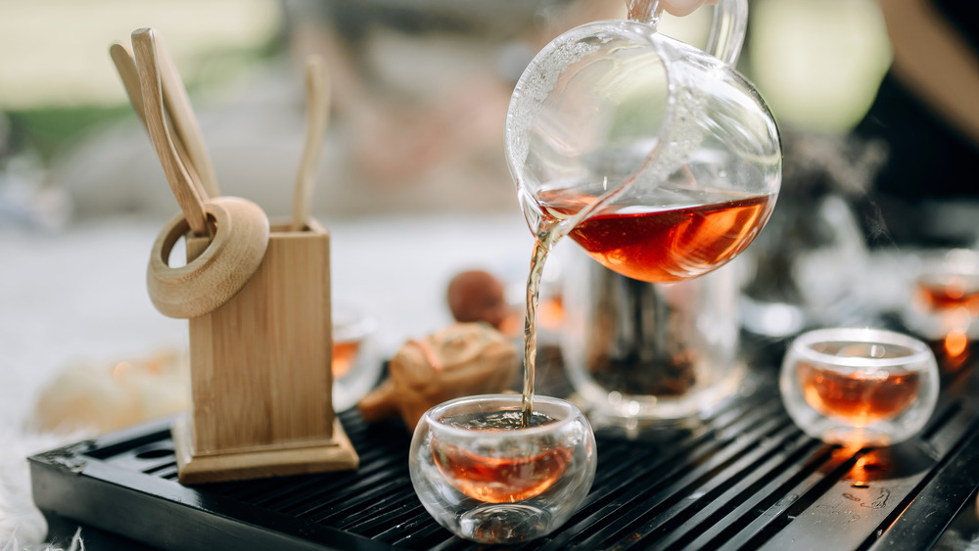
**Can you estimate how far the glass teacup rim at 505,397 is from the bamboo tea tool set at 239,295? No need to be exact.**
I'd say 11 centimeters.

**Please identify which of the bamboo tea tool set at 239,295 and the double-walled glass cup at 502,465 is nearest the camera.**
The double-walled glass cup is closest.

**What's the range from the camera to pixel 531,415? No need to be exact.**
42 centimeters or so.

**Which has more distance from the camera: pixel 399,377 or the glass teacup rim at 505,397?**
That would be pixel 399,377.

